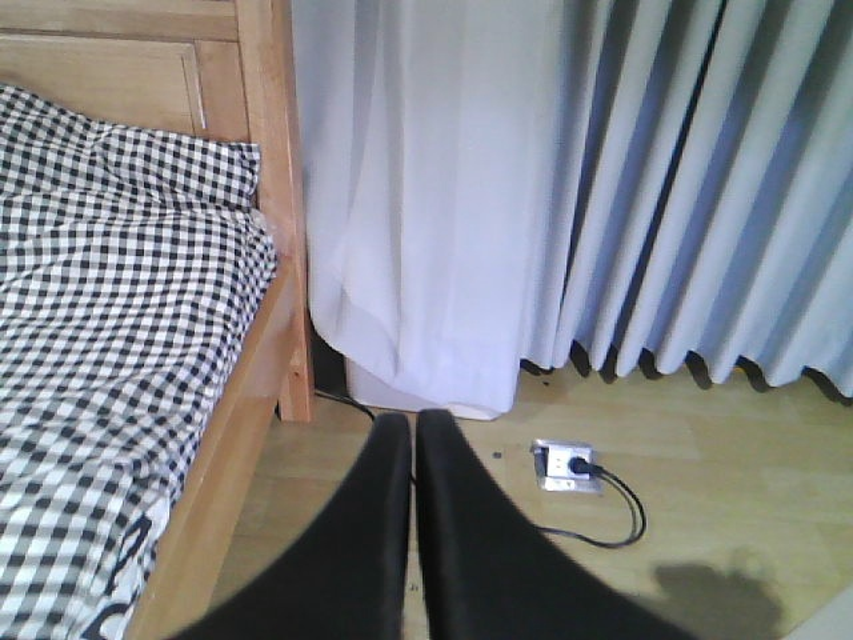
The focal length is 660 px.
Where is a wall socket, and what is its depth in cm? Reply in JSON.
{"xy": [552, 454], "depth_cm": 129.2}
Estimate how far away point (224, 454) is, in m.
0.80
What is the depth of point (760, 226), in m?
1.30
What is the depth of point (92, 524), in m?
0.52
